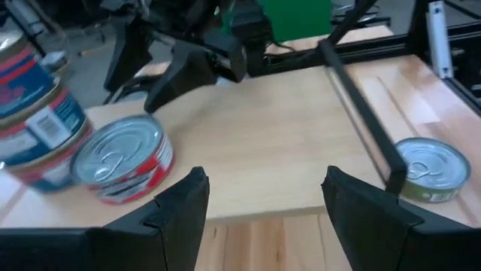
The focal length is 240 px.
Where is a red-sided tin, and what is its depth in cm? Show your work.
Position in the image: (122, 162)
Edge pixels: (94, 191), (160, 125)
Size in pixels = √((160 − 94)² + (191 − 125)²) = 93 px
Actual size ≈ 7.7 cm
Distance = focal length × actual size ÷ size in pixels = 240 × 7.7 ÷ 93 = 19.9 cm
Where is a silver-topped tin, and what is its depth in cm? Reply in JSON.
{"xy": [438, 165], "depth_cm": 30.8}
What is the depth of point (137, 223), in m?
0.06
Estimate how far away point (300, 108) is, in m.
0.26
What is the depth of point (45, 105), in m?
0.20
